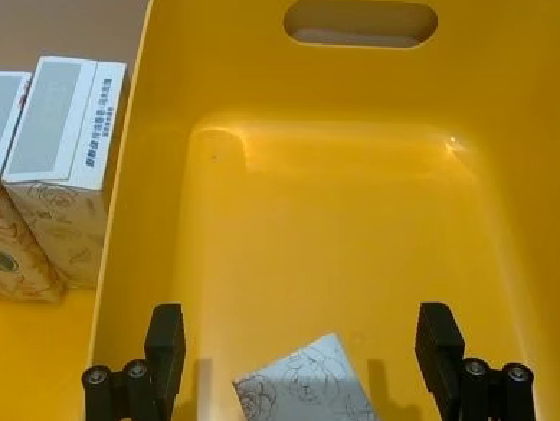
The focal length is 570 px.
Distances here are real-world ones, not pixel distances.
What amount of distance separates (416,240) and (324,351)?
155 millimetres

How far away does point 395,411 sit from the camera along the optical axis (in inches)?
10.61

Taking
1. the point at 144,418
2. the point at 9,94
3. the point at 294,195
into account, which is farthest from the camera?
the point at 294,195

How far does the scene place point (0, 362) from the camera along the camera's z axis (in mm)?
261

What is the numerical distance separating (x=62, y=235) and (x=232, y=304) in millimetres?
97

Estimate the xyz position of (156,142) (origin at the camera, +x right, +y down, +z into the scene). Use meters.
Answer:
(-0.056, -0.031, 0.256)

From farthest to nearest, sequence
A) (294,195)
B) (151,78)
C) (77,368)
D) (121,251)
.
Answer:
(294,195)
(77,368)
(151,78)
(121,251)

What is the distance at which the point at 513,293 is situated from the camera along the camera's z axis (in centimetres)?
30.3

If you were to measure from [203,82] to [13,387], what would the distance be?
7.19 inches

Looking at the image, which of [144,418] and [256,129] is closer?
[144,418]

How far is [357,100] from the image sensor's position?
0.34 m

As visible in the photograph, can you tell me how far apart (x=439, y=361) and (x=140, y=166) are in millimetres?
132

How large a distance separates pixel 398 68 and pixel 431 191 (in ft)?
0.24

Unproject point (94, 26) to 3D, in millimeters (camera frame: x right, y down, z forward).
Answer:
(-99, -98, 299)

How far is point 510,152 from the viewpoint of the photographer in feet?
1.06

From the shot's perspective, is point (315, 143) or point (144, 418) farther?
point (315, 143)

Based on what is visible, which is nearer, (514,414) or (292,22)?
(514,414)

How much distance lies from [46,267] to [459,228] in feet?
0.72

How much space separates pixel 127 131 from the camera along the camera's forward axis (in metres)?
0.20

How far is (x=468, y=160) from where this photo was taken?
349 millimetres

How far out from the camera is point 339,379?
0.18 m

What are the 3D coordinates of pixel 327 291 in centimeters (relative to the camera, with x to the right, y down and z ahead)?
(2.5, 4.3, 29.8)

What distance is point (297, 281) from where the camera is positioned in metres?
0.30
